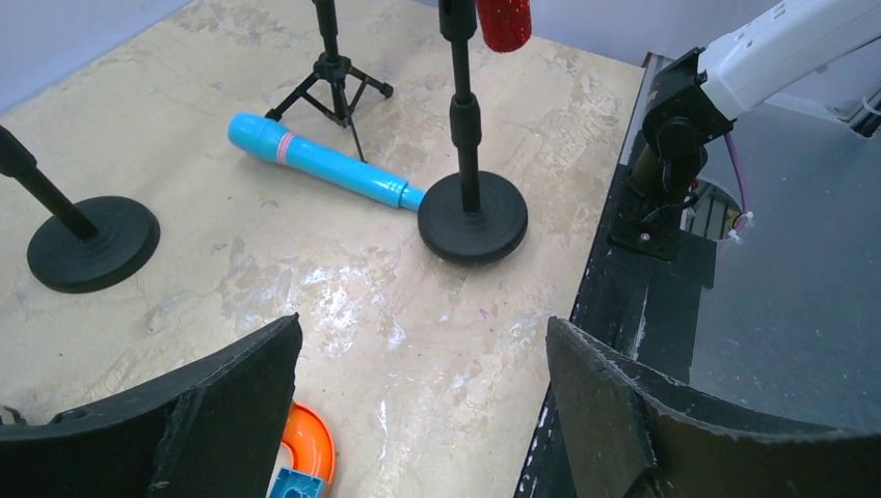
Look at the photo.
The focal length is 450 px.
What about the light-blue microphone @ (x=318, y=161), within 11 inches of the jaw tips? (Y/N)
N

